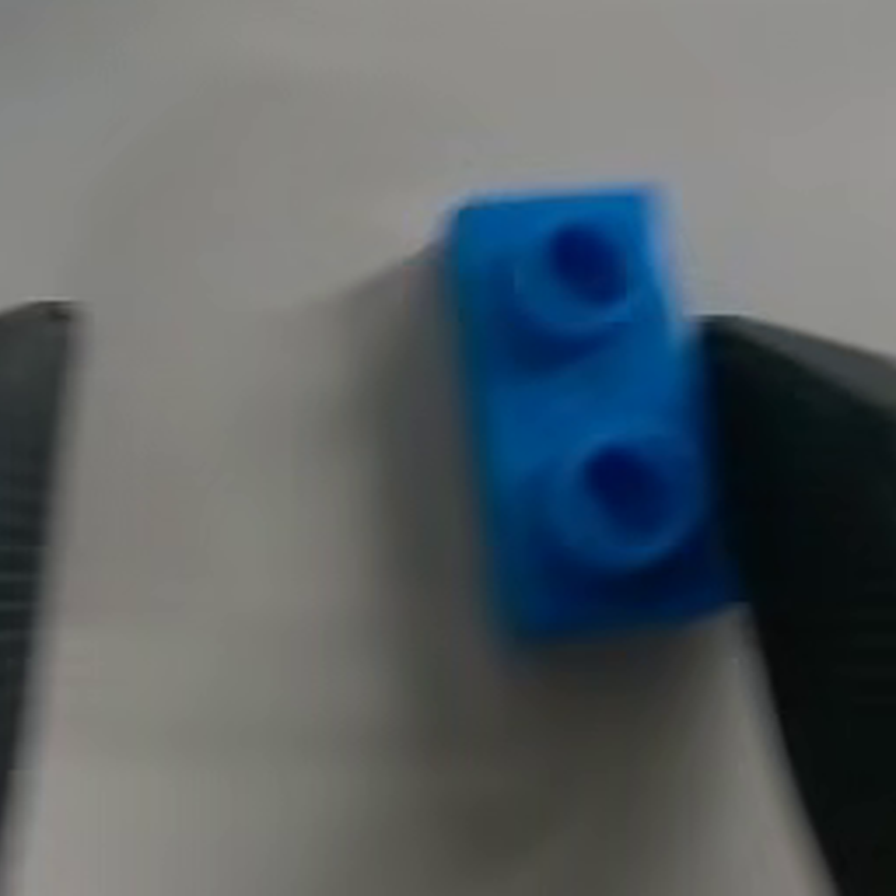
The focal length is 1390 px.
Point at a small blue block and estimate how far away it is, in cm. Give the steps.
Location: (582, 386)
Edges: (556, 194), (619, 627)
Apparent size = sqrt((619 - 556)**2 + (627 - 194)**2) = 438 px
Real size ~ 3.1 cm
Distance from the camera = focal length * real size / apparent size = 1390 * 3.1 / 438 = 9.8 cm
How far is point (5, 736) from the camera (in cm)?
7.7
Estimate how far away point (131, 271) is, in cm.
10.7
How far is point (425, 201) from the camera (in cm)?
10.8
